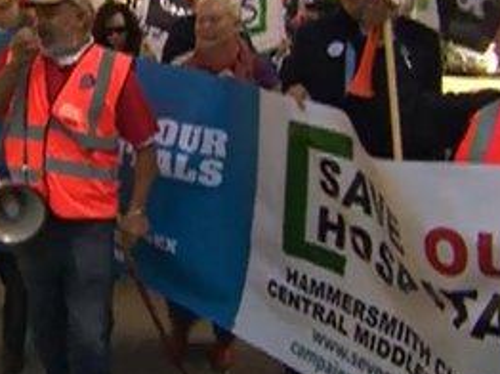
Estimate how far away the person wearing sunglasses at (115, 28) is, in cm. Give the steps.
Edges: (94, 20), (143, 35)
Real size ~ 29.9 cm
Apparent size = sqrt((143 - 94)**2 + (35 - 20)**2) = 51 px
Focal length ~ 850 px
Distance = focal length * real size / apparent size = 850 * 29.9 / 51 = 498.3 cm
